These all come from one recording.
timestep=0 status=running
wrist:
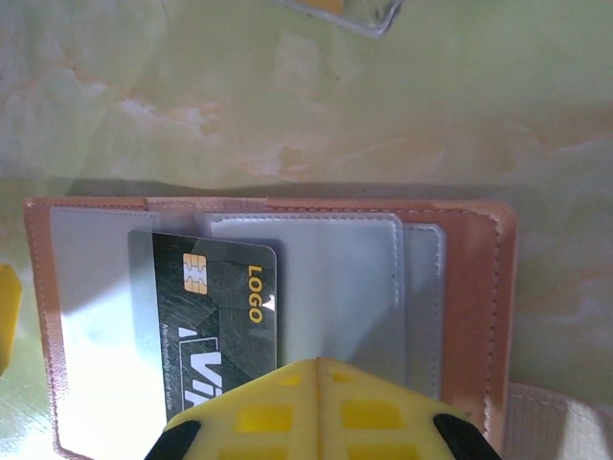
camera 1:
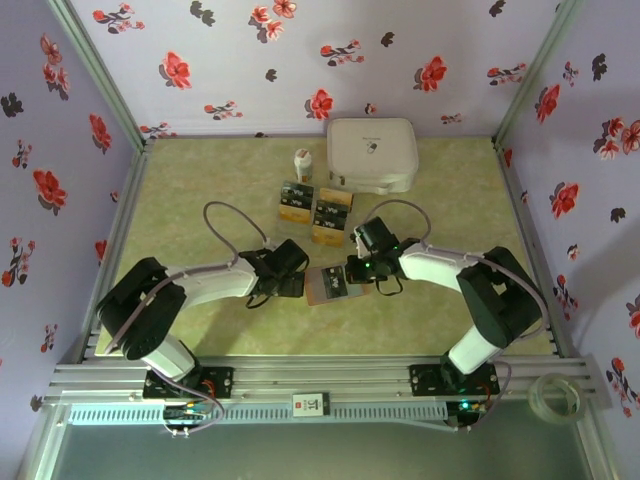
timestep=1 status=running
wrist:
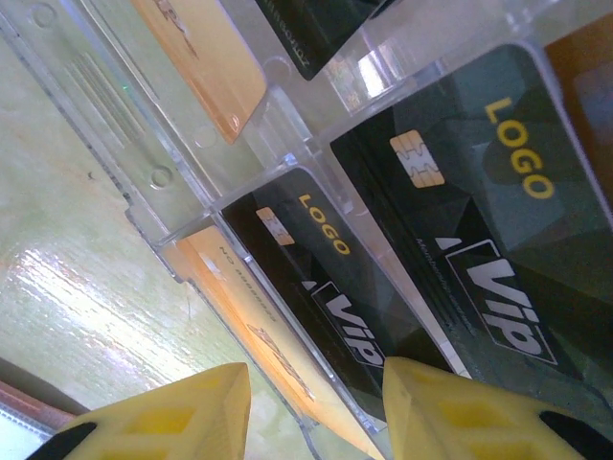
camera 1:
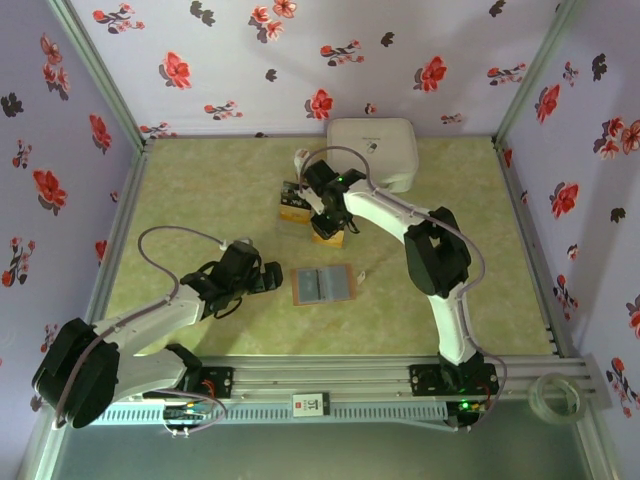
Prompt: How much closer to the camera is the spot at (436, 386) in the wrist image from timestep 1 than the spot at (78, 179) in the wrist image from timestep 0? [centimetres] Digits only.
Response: 6

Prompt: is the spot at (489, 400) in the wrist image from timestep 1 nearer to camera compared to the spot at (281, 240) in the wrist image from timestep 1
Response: Yes

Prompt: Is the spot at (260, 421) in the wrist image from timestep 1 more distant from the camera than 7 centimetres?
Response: Yes

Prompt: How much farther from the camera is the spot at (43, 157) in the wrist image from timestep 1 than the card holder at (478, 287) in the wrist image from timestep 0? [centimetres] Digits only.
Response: 4

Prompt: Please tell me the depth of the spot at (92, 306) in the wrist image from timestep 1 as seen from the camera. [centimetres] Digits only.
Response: 14

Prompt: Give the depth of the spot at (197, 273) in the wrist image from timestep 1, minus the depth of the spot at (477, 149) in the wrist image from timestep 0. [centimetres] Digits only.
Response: 5

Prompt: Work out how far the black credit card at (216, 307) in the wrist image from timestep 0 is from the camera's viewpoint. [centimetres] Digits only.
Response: 11

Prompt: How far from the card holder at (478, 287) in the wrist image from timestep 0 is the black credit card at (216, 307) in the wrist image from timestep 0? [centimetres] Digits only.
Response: 7

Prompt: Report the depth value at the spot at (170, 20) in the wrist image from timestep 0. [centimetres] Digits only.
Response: 11

